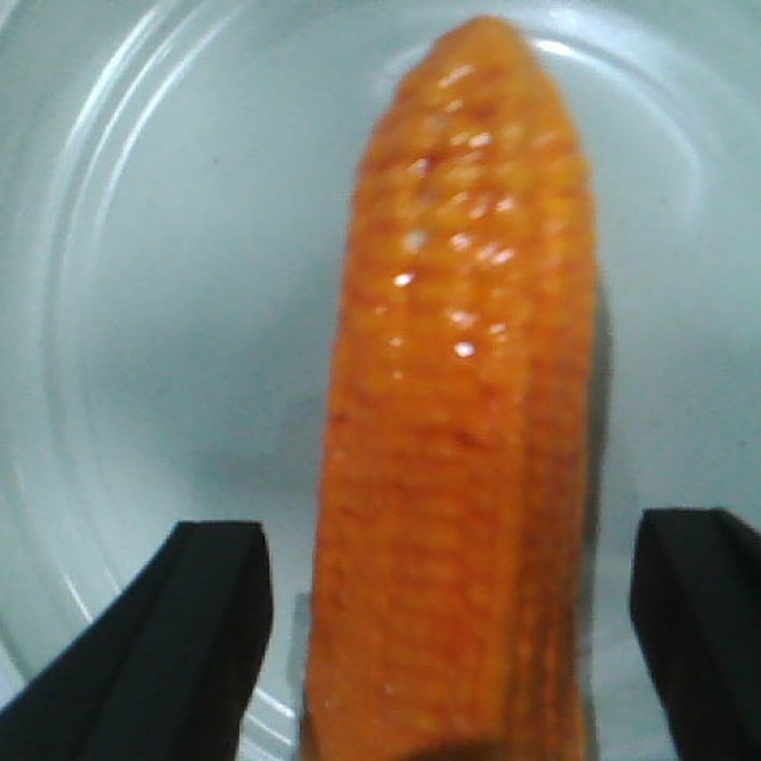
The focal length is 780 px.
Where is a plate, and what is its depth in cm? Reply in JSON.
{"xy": [73, 319], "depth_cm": 16.2}
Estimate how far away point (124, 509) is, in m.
0.165
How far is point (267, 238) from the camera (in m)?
0.155
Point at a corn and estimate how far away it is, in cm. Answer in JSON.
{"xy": [460, 413], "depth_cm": 10.6}
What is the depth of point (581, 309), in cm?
11.2
